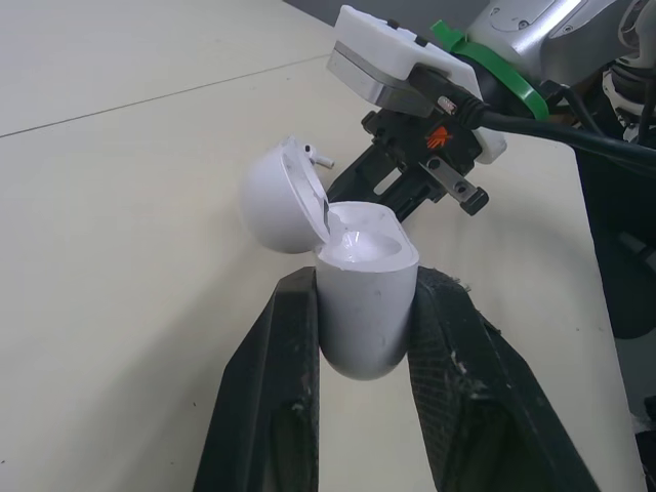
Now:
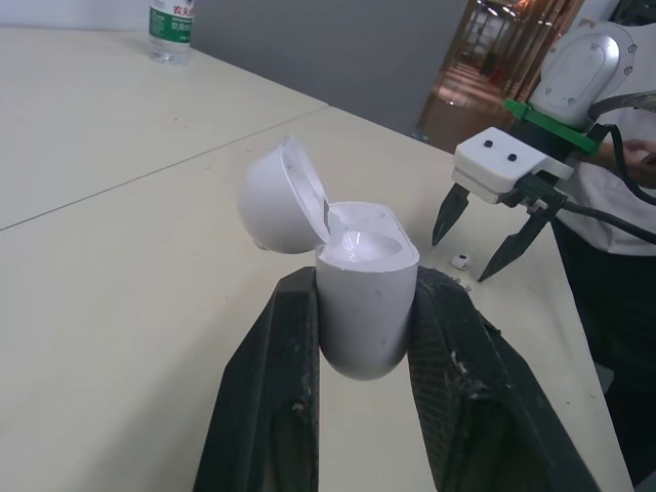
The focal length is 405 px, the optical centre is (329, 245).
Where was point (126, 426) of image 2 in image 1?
[160, 345]
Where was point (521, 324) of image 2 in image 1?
[552, 298]
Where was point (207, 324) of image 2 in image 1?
[241, 257]
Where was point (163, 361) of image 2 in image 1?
[197, 288]
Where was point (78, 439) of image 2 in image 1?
[116, 350]
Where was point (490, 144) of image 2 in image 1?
moved
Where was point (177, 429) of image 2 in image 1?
[208, 354]
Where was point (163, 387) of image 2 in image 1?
[196, 313]
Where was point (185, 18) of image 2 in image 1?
out of view
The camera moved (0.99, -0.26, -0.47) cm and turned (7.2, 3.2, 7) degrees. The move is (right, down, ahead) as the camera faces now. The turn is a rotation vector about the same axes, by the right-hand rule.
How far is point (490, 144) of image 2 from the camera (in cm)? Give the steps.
In image 1: it moved, so can't triangulate
Estimated depth ~ 27.4 cm
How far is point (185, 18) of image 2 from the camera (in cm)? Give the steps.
In image 1: out of view, so can't triangulate
Estimated depth ~ 62.6 cm
